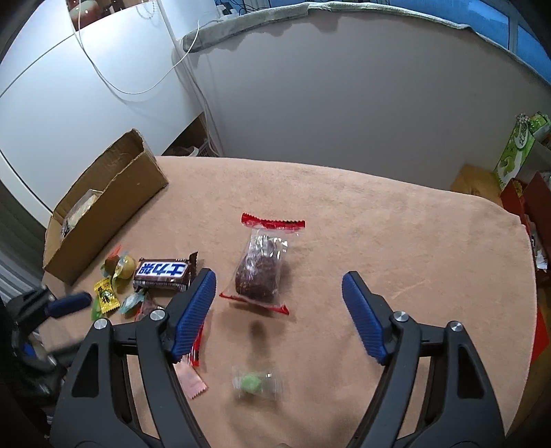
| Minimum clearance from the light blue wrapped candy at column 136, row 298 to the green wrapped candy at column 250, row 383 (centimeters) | 12.1 |
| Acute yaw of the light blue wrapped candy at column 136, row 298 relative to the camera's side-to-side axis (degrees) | 21 |
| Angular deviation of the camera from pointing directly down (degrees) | 35 |
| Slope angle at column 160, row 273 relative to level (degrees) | 7 |
